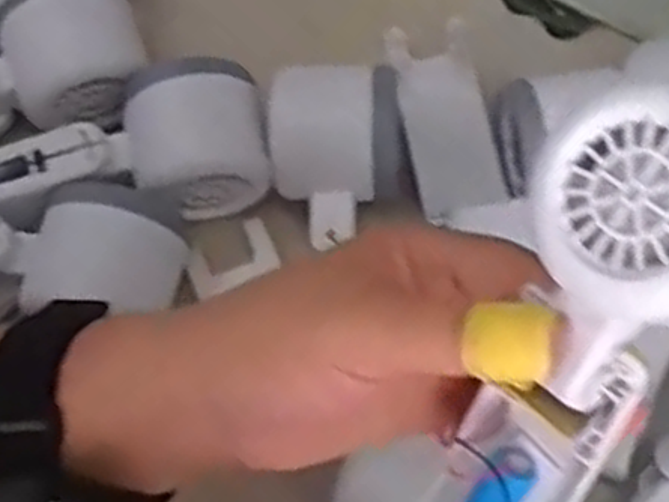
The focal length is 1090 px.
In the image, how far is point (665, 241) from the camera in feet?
0.822

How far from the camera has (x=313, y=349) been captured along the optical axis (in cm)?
28.9

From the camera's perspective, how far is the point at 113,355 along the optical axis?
320 millimetres

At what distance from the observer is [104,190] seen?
45.8 cm

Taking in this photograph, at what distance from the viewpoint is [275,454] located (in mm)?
333

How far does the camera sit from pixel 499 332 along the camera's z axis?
274 mm

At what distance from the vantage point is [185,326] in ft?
1.027

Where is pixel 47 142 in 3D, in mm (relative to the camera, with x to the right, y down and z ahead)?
(-118, -46, 459)

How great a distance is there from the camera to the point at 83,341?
32.7cm

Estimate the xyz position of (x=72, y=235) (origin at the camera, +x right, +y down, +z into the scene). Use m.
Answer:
(-0.105, -0.007, 0.448)

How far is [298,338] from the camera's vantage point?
29.2 cm

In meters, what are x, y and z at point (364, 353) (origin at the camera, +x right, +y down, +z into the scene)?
(0.008, 0.027, 0.288)

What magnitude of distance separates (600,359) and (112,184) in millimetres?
248
